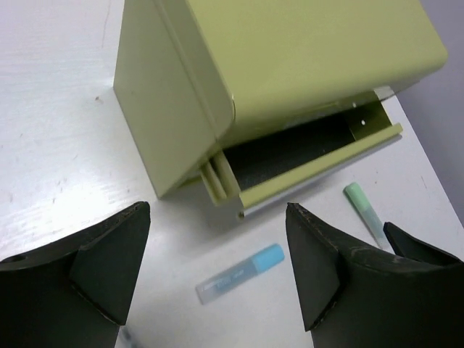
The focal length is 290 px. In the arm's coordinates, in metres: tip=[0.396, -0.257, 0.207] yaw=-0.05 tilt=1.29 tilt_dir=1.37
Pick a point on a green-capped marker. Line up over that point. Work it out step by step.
Green-capped marker: at (353, 191)
Going straight down, the gripper lands at: (145, 248)
Error right in the picture: about 0.309 m
Error up in the picture: about 0.101 m
Picture right, in the arm's axes = (cos(yaw), sin(yaw)) = (cos(-0.05), sin(-0.05)) = (0.999, -0.050)
Picture up, in the arm's axes = (-sin(yaw), cos(yaw)) = (0.050, 0.999)
Move = error right * picture right + error up * picture up = 0.309 * (0.999, -0.050) + 0.101 * (0.050, 0.999) = (0.314, 0.085) m
Target = tip + move = (0.396, -0.257) + (0.314, 0.085) = (0.710, -0.172) m
Length of the move = sqrt(0.314^2 + 0.085^2) = 0.325 m
Lined up before the move (within 0.02 m)? 0.325 >= 0.02, so no
